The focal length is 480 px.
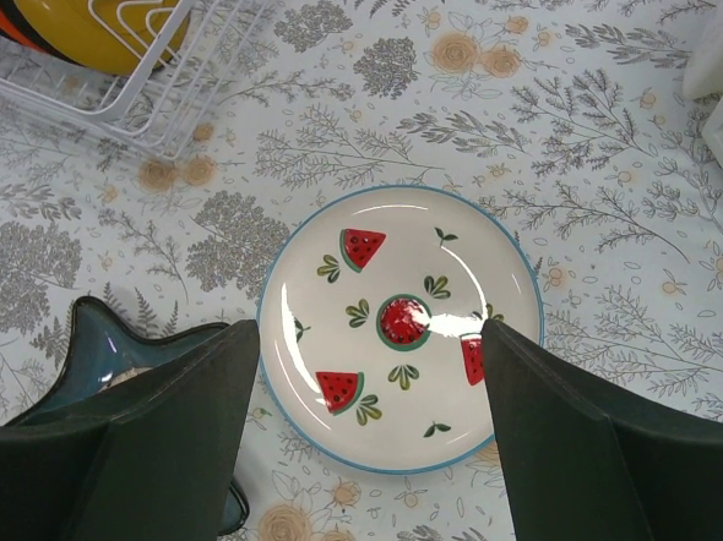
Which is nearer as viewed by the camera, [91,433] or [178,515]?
[91,433]

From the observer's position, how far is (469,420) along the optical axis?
327mm

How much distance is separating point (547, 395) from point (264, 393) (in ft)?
1.041

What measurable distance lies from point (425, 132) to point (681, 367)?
0.852 feet

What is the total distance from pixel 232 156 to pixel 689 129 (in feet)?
1.231

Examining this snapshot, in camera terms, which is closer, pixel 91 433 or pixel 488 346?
pixel 91 433

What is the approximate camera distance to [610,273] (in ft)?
1.139

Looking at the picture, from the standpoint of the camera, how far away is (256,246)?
1.344 feet

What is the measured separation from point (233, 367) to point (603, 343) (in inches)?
11.68

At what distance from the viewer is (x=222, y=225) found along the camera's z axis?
1.382ft

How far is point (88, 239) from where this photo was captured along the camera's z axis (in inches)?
17.56

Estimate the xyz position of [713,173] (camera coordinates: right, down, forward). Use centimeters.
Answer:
(26.2, -7.3, 34.8)

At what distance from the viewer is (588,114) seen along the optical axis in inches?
14.86

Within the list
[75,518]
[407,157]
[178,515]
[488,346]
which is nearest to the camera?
[75,518]

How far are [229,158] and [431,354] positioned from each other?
9.86 inches

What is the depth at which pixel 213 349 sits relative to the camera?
114mm

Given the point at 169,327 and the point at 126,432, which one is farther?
the point at 169,327

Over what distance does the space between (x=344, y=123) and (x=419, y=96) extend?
6.8 centimetres

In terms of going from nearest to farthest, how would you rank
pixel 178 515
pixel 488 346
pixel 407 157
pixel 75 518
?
1. pixel 75 518
2. pixel 178 515
3. pixel 488 346
4. pixel 407 157

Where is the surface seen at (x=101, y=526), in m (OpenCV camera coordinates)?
(-0.037, 0.036, 0.068)

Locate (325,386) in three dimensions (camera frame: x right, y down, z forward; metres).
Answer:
(-0.026, 0.085, 0.353)

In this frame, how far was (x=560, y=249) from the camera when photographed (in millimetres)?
358

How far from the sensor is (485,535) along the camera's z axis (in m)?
0.325
